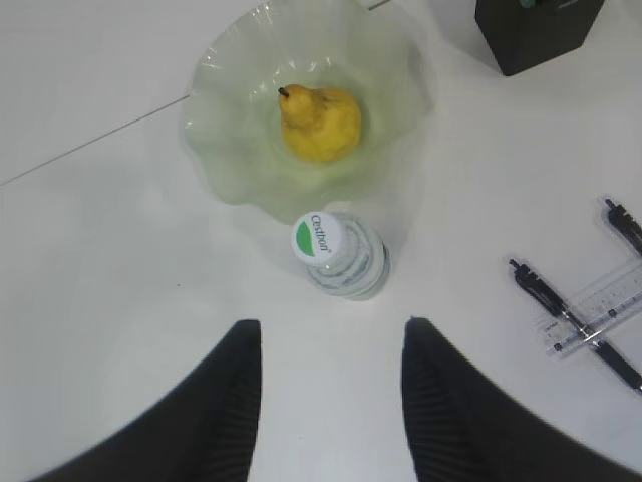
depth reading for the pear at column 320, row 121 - 417 millimeters.
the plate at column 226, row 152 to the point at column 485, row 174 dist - 240 millimeters.
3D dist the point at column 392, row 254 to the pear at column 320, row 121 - 135 millimeters.
